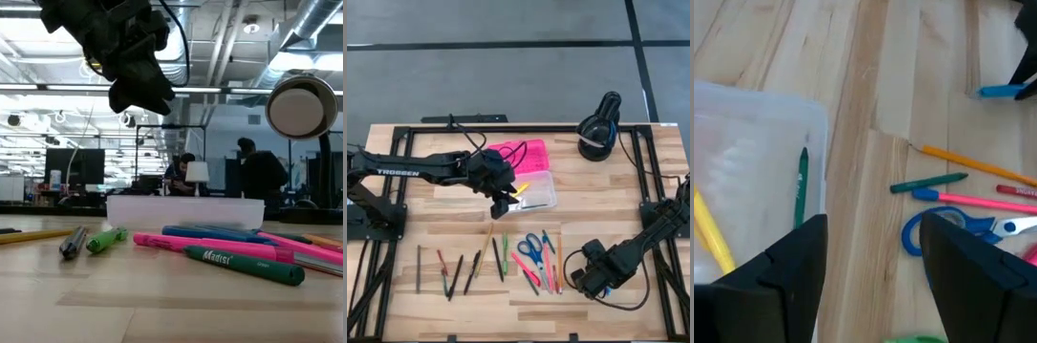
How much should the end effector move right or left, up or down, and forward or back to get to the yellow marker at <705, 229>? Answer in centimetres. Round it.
12cm left / 6cm down / 11cm forward.
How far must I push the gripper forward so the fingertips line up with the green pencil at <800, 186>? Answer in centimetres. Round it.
Around 15cm.
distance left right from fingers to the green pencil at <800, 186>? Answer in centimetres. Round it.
5cm left.
